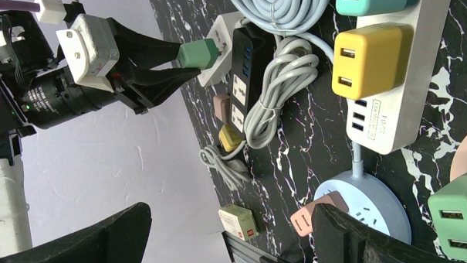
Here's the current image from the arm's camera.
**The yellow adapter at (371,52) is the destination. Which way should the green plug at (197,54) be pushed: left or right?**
right

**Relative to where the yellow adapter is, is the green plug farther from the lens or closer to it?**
farther

